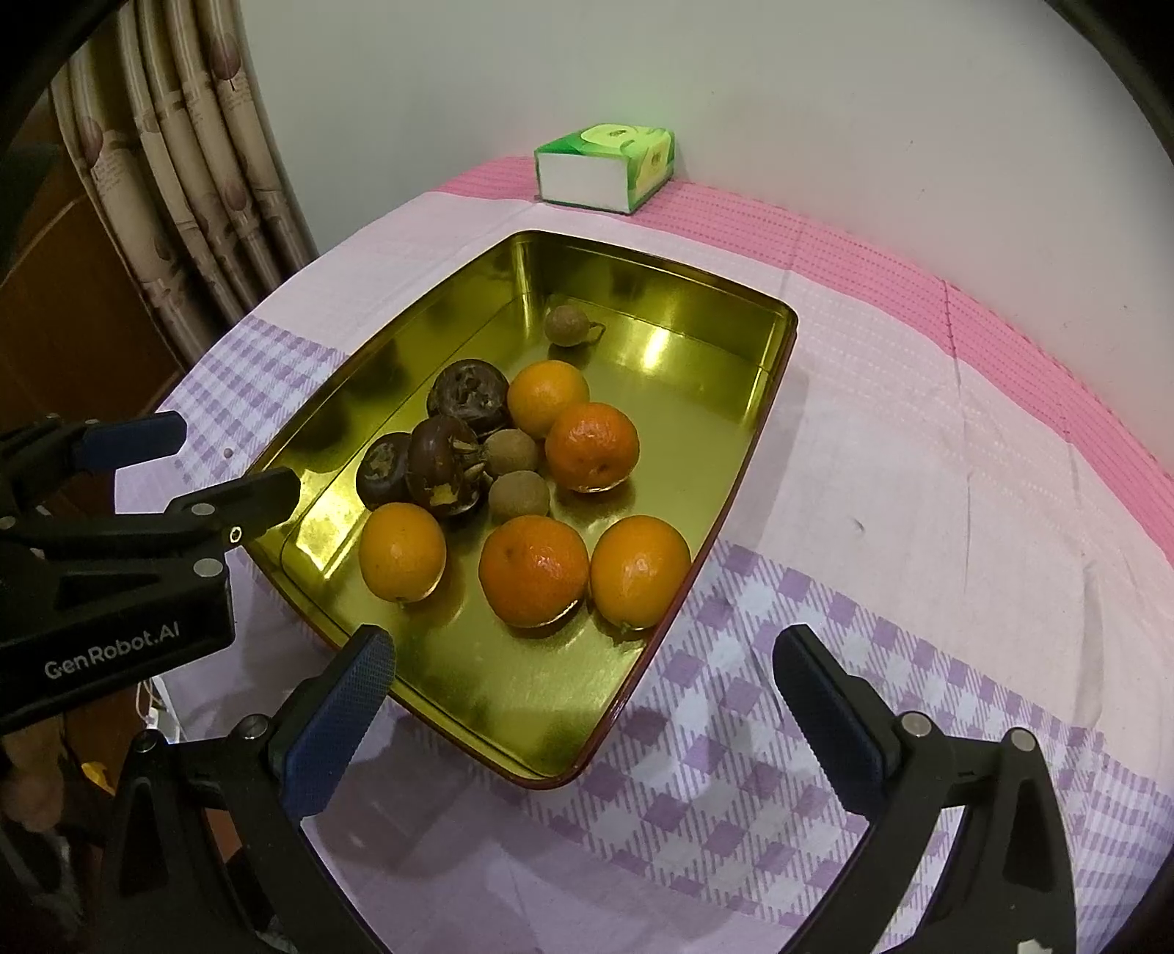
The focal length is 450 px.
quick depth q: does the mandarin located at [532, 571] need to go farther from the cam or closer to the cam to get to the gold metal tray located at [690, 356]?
farther
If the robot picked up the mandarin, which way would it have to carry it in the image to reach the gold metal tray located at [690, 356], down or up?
up
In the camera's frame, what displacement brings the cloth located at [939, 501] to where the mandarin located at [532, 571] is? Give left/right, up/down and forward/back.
left: 20.9 cm / down: 2.2 cm / back: 4.2 cm
